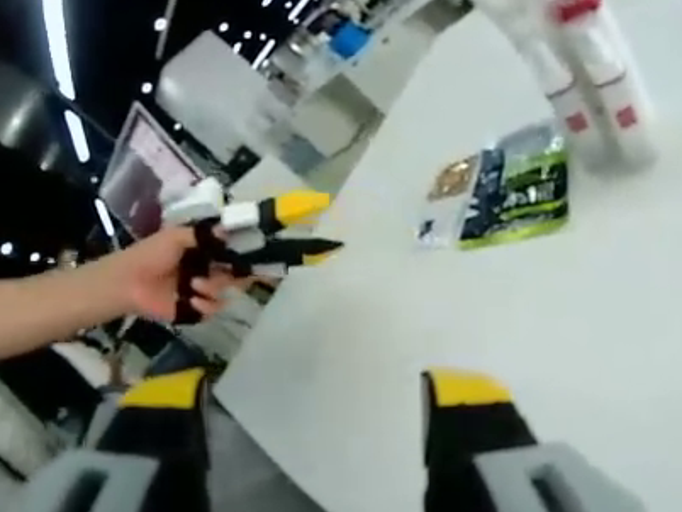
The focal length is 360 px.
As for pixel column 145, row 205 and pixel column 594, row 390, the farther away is pixel column 145, row 205.
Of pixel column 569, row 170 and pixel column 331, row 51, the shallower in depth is pixel column 569, row 170.
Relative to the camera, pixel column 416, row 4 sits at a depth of 222.1 cm.
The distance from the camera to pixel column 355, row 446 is 26.0 cm.
